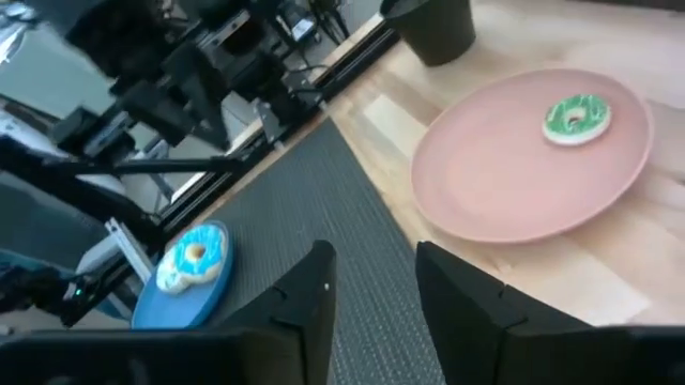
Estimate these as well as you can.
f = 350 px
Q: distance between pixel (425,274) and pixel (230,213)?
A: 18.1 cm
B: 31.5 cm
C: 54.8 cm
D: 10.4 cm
C
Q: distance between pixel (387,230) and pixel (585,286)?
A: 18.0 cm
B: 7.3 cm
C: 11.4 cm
A
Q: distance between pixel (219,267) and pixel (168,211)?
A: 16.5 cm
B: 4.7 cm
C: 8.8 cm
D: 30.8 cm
D
